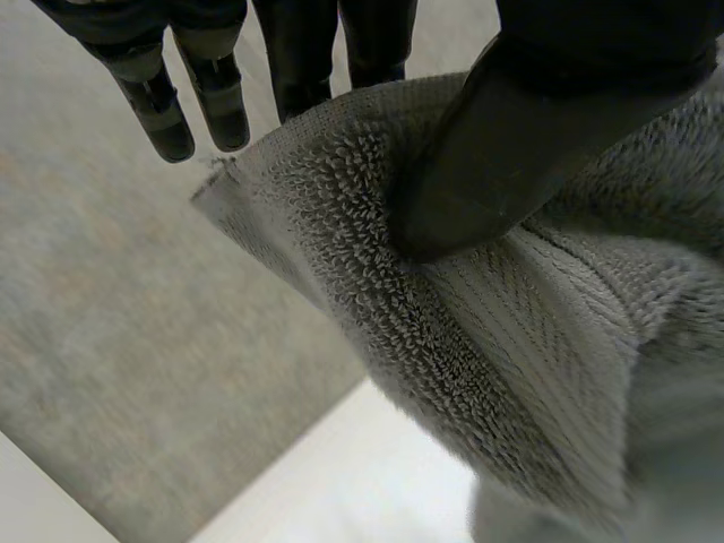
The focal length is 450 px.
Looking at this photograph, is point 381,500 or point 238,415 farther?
point 238,415

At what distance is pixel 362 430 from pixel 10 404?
1.574 feet

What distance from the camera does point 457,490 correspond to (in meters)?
0.462

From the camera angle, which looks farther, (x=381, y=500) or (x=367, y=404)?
(x=367, y=404)

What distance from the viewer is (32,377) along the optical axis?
602mm

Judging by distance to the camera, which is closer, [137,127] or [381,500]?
[381,500]

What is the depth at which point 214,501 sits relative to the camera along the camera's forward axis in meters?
0.691

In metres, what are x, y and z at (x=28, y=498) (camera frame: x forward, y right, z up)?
(0.571, -0.433, -0.289)

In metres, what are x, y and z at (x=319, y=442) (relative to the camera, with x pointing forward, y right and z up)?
(0.687, -0.067, -0.260)

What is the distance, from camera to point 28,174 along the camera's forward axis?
59.8cm

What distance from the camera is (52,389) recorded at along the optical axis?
61.1 cm

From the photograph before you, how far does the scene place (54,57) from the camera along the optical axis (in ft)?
1.995

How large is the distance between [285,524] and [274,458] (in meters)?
0.173

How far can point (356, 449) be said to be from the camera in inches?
24.16

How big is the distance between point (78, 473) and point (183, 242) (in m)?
0.359

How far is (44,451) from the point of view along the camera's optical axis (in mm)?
609

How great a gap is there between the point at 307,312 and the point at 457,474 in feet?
1.185

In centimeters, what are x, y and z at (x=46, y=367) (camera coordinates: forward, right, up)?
(60.8, -43.7, -12.7)

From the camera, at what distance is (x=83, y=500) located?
0.626m

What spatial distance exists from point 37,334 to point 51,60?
14.87 inches

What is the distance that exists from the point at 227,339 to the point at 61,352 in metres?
0.224
